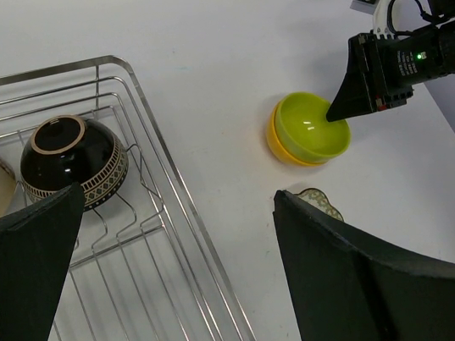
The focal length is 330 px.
> To centre the rack at <147, 291> in the shot, which way should the camera pan, left or right? Format: JSON
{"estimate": "left"}
> If you read the photo like a line of Hebrew text, does the rack at <147, 291> come after or before the middle? Format: JSON
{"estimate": "after"}
> If someone blew on the lime-green round bowl at <315, 140> from the side facing the middle of the photo, which way would it drift in the image, right or left? Format: JSON
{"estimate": "right"}
